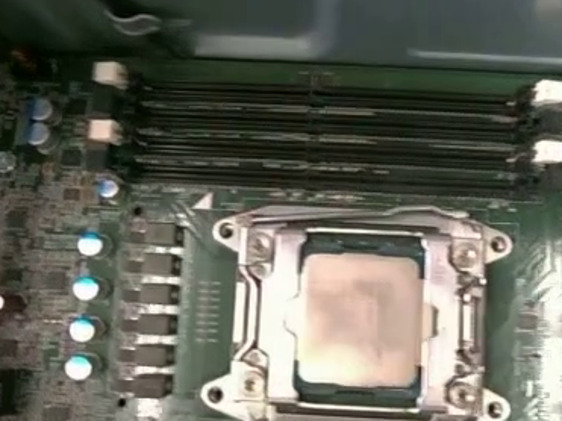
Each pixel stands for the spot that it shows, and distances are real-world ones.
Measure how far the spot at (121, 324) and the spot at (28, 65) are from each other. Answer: 9.6 centimetres
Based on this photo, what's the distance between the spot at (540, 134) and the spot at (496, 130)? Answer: 1.6 centimetres
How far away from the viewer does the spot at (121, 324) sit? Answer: 20.7 centimetres
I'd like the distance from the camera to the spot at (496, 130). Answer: 20.7 centimetres
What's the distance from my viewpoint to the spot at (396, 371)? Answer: 19.1 centimetres
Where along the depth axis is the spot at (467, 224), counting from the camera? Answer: 20.2 centimetres
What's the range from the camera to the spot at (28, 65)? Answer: 21.8 centimetres
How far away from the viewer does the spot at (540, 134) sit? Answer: 19.7 centimetres
